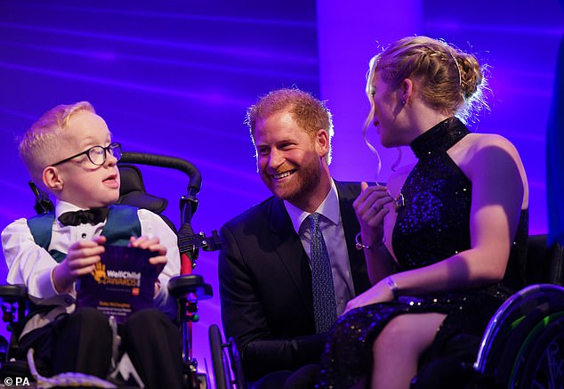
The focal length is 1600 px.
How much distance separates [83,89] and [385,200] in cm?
491

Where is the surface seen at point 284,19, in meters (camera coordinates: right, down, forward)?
(0.01, -1.12, 10.21)

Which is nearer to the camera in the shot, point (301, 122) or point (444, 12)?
point (301, 122)

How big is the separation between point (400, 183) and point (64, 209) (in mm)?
1177

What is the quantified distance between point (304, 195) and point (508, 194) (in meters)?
1.59

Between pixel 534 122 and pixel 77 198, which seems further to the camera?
pixel 534 122

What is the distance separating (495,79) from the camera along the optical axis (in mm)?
9258

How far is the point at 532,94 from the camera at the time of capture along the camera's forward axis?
9102 millimetres

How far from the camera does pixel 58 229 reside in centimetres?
554

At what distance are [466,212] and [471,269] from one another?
458 millimetres

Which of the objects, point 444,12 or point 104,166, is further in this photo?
point 444,12

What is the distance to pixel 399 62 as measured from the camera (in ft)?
17.1

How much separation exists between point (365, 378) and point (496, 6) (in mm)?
5440

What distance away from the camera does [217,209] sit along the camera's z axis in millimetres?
9891

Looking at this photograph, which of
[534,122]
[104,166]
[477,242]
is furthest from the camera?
[534,122]

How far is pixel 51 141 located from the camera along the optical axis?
5.59 meters

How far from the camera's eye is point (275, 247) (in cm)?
599

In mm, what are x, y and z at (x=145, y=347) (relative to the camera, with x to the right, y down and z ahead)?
(-376, 421, 4391)

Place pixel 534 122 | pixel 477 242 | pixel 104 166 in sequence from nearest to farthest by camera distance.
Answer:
1. pixel 477 242
2. pixel 104 166
3. pixel 534 122

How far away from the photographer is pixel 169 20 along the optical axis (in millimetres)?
10023

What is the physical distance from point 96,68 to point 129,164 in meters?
3.18

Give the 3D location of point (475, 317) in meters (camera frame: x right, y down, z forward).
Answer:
(0.54, 0.34, 4.45)

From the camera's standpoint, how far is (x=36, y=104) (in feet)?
31.6
